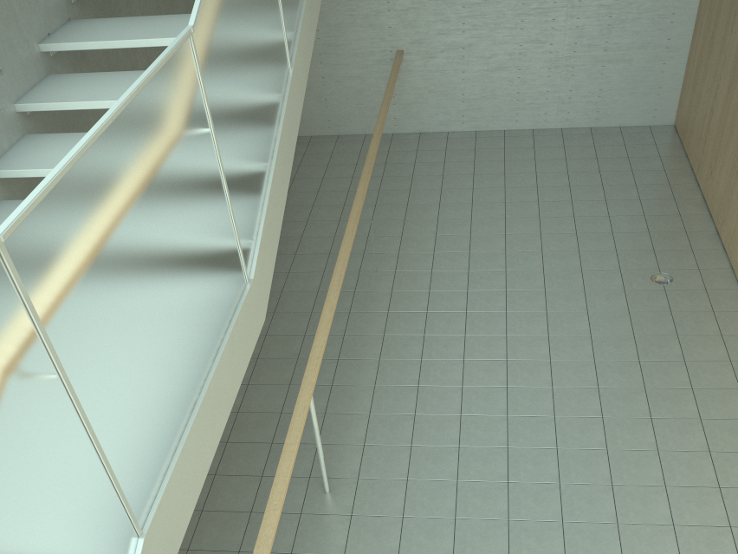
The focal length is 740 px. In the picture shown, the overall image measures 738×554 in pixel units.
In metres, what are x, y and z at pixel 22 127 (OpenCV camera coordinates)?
(-1.96, -0.79, 4.69)

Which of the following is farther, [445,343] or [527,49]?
[527,49]

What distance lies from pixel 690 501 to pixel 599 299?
2.27 metres

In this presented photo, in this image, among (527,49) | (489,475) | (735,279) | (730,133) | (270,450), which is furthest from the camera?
(527,49)

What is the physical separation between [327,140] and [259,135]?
574cm

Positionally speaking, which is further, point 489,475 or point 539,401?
point 539,401

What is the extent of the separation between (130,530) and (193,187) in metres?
1.32

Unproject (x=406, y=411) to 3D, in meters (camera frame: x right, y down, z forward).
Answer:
(0.26, 0.92, 5.19)

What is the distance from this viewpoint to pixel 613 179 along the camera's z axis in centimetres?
807

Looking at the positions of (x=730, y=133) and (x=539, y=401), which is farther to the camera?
(x=730, y=133)

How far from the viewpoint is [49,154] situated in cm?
441

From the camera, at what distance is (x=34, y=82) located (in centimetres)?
487

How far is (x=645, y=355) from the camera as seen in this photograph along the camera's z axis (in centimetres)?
552

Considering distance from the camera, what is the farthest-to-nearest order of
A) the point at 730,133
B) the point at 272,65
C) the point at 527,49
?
the point at 527,49, the point at 730,133, the point at 272,65

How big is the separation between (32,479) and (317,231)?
234 inches

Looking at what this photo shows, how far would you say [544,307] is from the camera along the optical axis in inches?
243

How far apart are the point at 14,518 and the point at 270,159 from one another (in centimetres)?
266

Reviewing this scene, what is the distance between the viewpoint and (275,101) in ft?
13.8

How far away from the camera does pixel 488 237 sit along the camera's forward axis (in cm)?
725

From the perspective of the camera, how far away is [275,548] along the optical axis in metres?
4.19

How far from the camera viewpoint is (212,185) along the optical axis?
3180mm

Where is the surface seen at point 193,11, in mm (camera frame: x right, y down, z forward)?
(-637, -917, 3137)

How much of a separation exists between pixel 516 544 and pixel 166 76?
9.58ft
